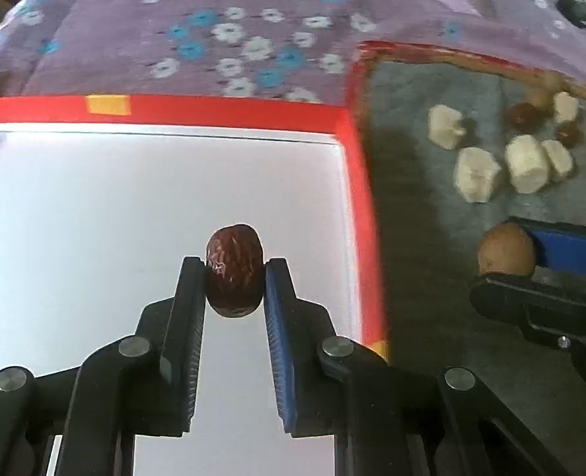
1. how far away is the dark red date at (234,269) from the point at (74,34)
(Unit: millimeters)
272 millimeters
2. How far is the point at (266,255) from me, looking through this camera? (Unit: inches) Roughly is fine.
The point at (266,255) sits about 7 inches away.
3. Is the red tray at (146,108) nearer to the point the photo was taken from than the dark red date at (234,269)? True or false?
False
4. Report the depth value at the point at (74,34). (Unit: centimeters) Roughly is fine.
Estimated at 26 centimeters.
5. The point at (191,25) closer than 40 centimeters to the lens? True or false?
True
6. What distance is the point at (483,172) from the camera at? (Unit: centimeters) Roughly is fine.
The depth is 21 centimeters.
